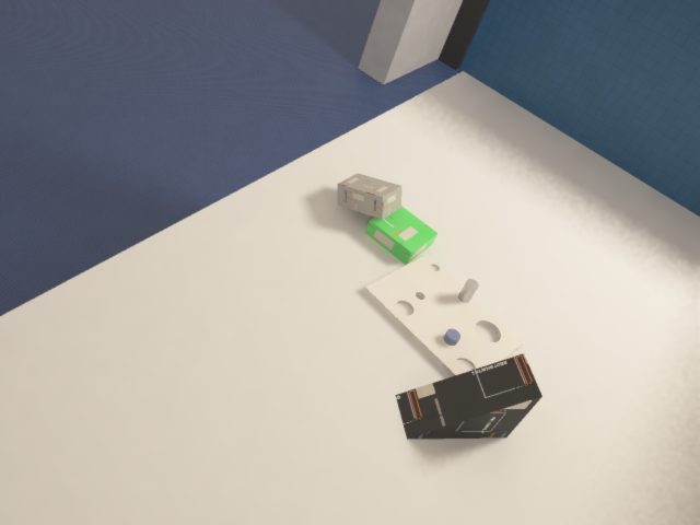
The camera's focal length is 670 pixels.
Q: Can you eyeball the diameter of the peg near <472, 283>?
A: 1.9 cm
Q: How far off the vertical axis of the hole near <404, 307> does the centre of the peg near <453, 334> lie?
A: 7.8 cm
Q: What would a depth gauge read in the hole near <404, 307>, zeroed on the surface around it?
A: 0.6 cm
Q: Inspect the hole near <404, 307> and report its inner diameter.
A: 2.8 cm
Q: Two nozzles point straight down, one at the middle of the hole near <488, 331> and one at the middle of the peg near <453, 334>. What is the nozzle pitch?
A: 7.0 cm
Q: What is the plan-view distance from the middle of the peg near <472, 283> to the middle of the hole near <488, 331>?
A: 6.5 cm
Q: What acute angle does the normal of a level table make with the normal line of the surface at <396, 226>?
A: 0 degrees
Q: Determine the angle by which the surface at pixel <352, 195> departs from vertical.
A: 1 degree
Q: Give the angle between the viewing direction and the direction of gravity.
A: 48 degrees
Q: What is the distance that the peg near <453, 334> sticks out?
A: 1.2 cm
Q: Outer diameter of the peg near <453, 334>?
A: 2.1 cm
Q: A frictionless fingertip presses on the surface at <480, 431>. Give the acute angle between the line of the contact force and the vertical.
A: 90 degrees
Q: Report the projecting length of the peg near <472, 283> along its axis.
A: 3.3 cm
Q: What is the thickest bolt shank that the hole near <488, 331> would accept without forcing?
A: 4.1 cm
